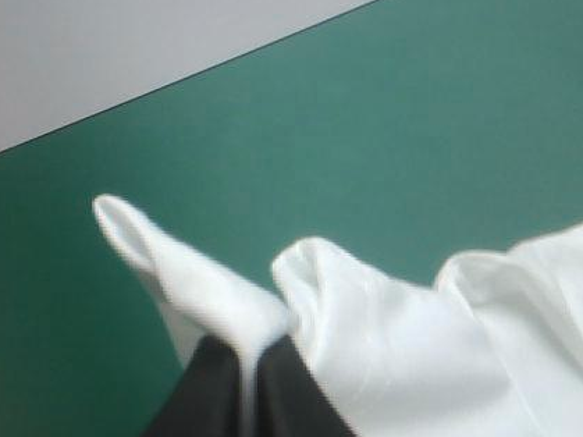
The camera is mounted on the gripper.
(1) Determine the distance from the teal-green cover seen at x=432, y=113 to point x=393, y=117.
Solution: ~0.027 meters.
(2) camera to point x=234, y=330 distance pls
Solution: ~0.114 meters.
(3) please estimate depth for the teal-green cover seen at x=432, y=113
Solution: ~0.502 meters.
